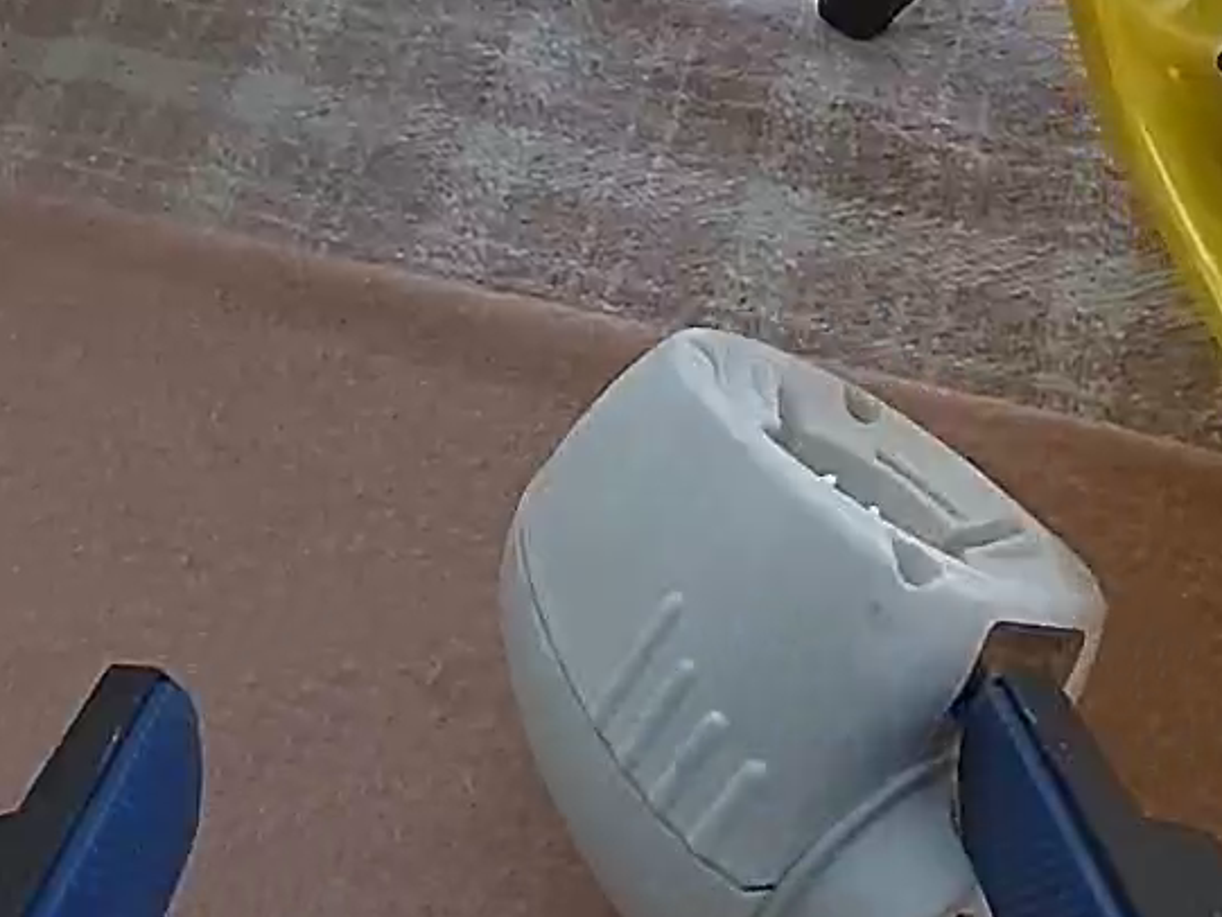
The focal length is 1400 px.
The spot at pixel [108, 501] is 0.0 centimeters above the table.
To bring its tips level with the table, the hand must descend 4.4 centimeters.
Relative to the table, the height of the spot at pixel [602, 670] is 4.8 centimeters.
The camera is 17.1 centimeters above the table.
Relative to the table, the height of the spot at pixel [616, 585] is 5.0 centimeters.
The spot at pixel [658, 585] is 5.2 centimeters above the table.
